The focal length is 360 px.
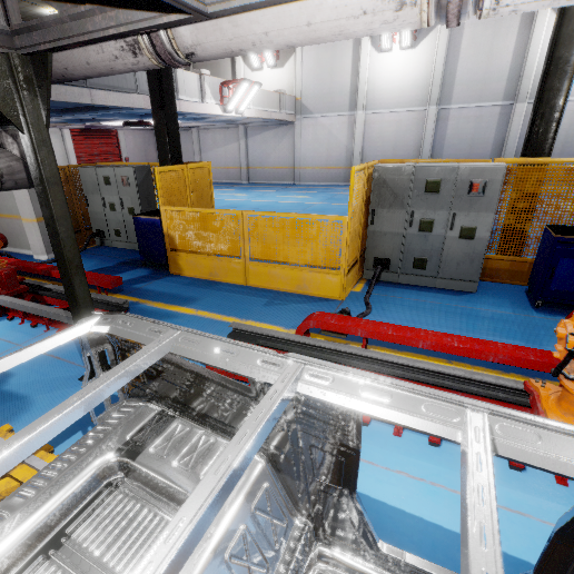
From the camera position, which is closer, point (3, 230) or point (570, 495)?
point (570, 495)

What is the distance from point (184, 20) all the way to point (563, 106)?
7.18 m

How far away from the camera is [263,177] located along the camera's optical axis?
2614 centimetres

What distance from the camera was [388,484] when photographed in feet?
9.72

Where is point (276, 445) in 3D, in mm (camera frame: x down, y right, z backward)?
(879, -62, -1903)

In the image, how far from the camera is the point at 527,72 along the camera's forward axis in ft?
61.6

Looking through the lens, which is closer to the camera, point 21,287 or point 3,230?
point 21,287

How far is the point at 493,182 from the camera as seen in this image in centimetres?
623

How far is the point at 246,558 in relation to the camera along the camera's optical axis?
5.26 feet

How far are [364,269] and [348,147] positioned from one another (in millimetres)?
17714

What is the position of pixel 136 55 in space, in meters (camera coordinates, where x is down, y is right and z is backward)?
(-1.82, -1.20, -2.88)

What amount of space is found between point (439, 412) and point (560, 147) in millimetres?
23543

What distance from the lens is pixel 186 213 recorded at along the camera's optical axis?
7294 mm

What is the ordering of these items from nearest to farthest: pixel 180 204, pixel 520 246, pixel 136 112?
1. pixel 520 246
2. pixel 180 204
3. pixel 136 112

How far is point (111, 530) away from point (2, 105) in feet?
11.5

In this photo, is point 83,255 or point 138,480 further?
point 83,255

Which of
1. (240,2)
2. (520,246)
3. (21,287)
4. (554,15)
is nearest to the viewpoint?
(240,2)

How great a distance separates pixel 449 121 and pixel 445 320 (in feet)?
61.5

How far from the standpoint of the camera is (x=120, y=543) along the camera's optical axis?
5.07 ft

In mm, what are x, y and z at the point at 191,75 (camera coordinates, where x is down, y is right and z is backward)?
(-8225, -3778, -14337)

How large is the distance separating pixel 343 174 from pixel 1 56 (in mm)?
22191

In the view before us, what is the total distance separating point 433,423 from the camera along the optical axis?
3.77 feet

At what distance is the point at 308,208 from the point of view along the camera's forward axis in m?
15.8
